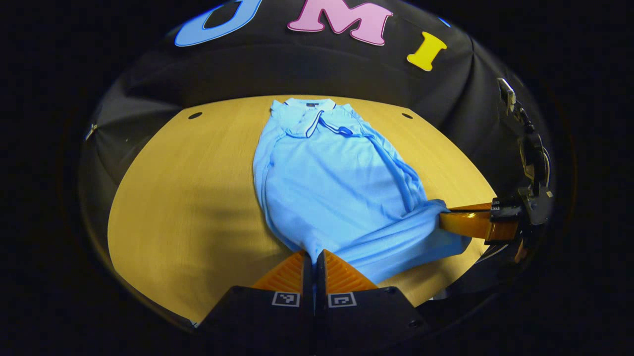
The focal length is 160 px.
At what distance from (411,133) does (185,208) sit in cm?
60.4

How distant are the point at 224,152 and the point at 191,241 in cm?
19.4

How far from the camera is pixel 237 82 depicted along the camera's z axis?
0.40 m

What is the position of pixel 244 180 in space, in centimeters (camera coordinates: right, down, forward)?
(-11.1, 0.1, 22.3)

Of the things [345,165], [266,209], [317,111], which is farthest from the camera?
[317,111]

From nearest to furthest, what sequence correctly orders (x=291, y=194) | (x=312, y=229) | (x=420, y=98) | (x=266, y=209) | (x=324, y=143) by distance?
(x=312, y=229)
(x=266, y=209)
(x=291, y=194)
(x=324, y=143)
(x=420, y=98)

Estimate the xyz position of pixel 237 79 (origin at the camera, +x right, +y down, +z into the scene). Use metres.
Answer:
(-0.274, -0.398, 0.386)

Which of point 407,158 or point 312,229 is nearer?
point 312,229

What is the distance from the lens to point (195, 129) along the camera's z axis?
1.032 feet

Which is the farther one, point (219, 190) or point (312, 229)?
point (219, 190)

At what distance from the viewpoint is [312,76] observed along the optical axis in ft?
1.48

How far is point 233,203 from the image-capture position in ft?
0.63

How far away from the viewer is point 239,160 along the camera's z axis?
0.823 ft

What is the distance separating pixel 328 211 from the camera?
7.78 inches

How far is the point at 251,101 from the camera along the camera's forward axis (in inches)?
17.84

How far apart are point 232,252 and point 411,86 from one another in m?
0.90

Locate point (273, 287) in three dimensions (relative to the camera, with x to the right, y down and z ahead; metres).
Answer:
(-0.027, 0.076, 0.073)

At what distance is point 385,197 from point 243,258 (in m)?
0.22

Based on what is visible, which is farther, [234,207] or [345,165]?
[345,165]

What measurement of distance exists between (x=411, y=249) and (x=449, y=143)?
1.861 feet

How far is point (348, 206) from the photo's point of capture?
0.21 meters

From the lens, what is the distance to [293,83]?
18.43 inches

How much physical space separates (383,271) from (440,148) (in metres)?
0.48
